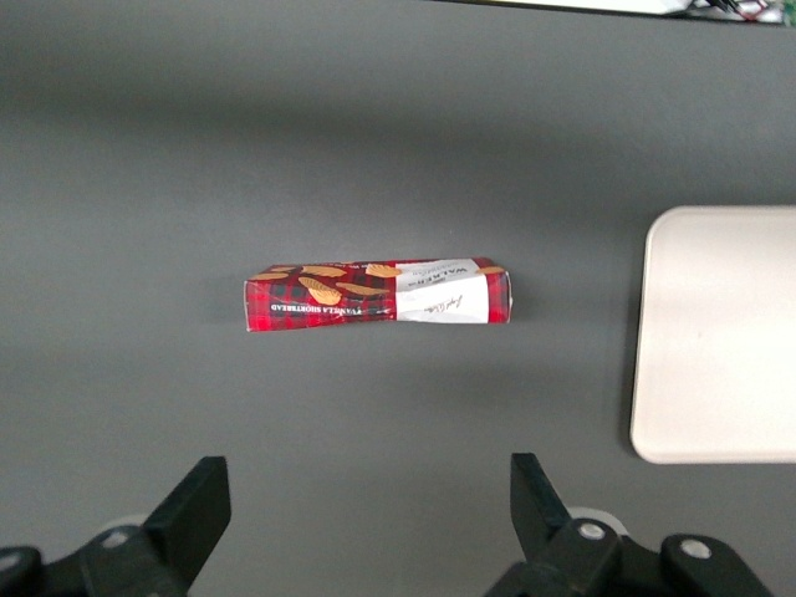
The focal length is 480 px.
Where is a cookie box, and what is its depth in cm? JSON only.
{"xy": [376, 295], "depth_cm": 38.5}
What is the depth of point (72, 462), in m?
0.507
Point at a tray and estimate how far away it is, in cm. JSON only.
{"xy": [721, 335], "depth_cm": 49.3}
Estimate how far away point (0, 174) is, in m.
0.457
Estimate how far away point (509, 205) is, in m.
0.470
